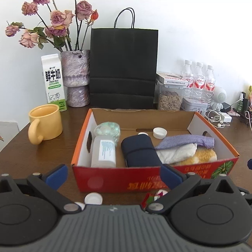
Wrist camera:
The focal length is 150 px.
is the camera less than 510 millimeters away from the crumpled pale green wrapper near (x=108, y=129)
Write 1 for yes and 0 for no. 1
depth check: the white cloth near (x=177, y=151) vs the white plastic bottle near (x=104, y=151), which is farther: The white cloth.
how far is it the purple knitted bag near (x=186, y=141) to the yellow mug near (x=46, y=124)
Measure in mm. 354 millimeters.
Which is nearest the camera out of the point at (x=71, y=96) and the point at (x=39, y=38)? The point at (x=39, y=38).
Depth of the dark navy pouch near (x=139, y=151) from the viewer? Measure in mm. 302 millimeters.
